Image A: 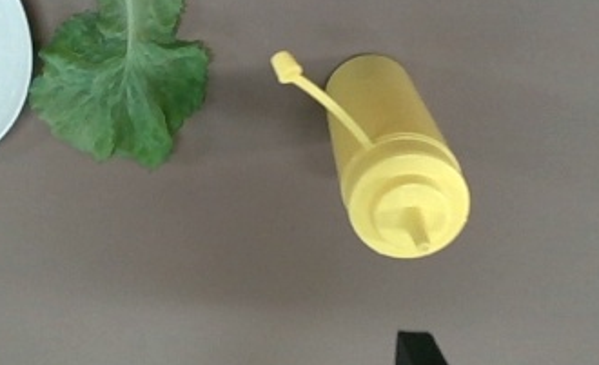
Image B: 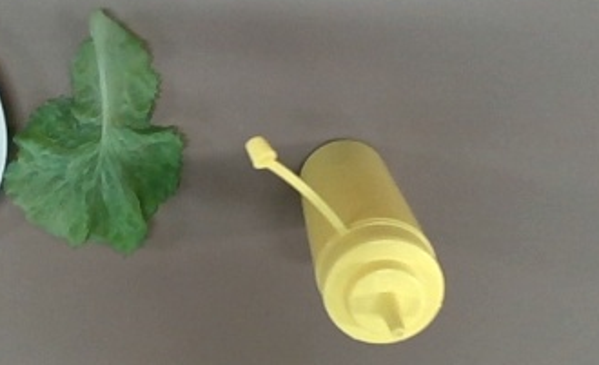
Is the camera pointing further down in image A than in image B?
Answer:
yes
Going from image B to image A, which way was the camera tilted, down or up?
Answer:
down
